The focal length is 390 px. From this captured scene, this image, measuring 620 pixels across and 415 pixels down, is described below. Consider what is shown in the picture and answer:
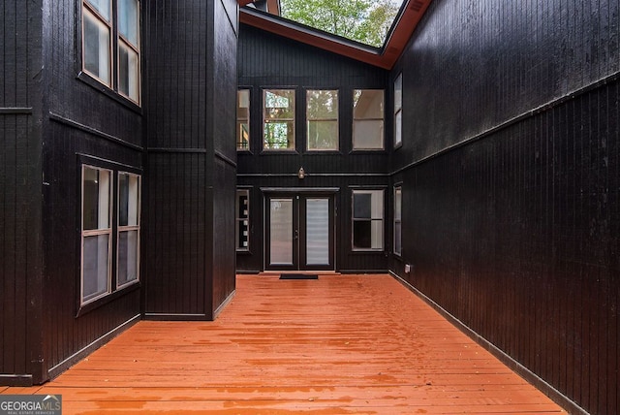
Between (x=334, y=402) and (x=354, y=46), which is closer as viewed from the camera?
(x=334, y=402)

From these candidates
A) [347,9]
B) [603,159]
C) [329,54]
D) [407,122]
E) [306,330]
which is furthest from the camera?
[347,9]

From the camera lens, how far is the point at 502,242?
391 centimetres

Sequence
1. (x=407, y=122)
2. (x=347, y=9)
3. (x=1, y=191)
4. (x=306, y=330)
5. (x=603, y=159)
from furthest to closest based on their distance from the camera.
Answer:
(x=347, y=9) → (x=407, y=122) → (x=306, y=330) → (x=1, y=191) → (x=603, y=159)

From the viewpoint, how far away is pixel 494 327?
4.04 m

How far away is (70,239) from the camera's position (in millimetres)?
3625

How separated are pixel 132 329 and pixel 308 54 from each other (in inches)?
274

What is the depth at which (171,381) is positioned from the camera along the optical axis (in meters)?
3.35

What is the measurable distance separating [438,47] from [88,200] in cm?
515

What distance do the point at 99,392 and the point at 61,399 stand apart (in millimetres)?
258

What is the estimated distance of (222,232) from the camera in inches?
229

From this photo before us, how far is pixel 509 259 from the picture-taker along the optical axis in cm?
378

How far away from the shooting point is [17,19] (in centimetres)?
320

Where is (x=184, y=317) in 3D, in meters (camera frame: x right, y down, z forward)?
(-1.67, 1.46, 5.17)

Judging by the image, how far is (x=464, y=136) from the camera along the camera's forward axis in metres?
4.85

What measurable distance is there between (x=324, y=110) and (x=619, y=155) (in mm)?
7228

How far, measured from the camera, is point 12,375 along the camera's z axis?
318cm

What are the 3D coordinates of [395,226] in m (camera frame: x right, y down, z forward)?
(1.92, 0.42, 8.70)

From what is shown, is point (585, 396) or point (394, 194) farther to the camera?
point (394, 194)

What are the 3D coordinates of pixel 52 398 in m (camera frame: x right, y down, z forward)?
(-1.98, 1.46, 2.99)

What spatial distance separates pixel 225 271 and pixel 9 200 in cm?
318

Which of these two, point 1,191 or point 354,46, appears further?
point 354,46

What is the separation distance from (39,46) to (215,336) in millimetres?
3348
